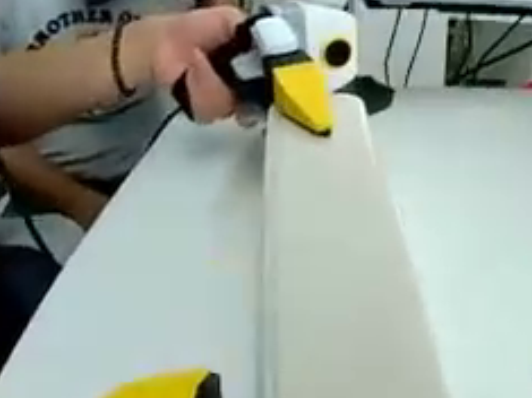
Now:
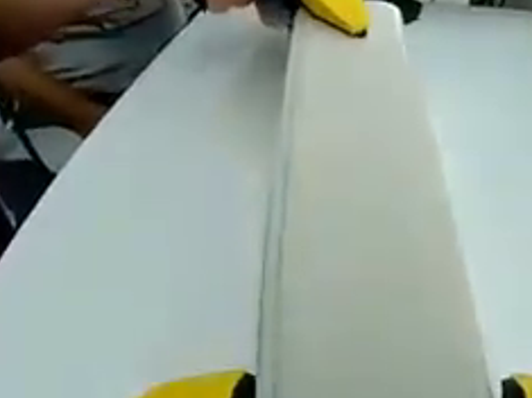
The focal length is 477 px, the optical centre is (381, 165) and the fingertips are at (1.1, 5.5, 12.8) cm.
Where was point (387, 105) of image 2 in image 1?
[362, 204]
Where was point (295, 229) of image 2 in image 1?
[284, 318]
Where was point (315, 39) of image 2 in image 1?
[287, 137]
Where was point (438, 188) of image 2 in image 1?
[407, 274]
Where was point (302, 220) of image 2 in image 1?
[289, 310]
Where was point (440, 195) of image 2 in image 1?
[409, 279]
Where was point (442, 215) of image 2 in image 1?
[413, 297]
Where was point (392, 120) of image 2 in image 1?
[367, 218]
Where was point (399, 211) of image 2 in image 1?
[375, 298]
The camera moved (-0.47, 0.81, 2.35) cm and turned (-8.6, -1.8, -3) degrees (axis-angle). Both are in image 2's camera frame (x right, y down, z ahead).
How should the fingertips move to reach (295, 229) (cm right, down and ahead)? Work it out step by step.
Match in image 1: (284, 318)
Lens distortion: small
With the camera's turn undone = (284, 318) rotated by (8.6, 1.8, 3) degrees = (297, 237)
Parallax in y = 237 - 229 = 8 px, too small to triangulate
Depth by eye: about 13.7 cm
Right of the camera = (x - centre x) * depth / focal length = (295 - 381) * 13.7 / 477 = -2.5 cm
Down from the camera = (y - centre y) * depth / focal length = (229 - 165) * 13.7 / 477 = 1.8 cm
From the fingertips = (right, down, depth) - fingertips = (-2.5, 1.8, 13.7) - (1.1, 5.5, 12.8) = (-3.6, -3.7, 0.9) cm
Between the fingers? no
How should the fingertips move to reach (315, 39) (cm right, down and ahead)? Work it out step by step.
Match in image 1: (287, 137)
Lens distortion: too large to triangulate
Depth by eye: about 22.1 cm
Right of the camera: about -3.1 cm
Down from the camera: about -6.0 cm
From the fingertips = (right, down, depth) - fingertips = (-3.1, -6.0, 22.1) - (1.1, 5.5, 12.8) = (-4.2, -11.5, 9.3) cm
Between the fingers? no
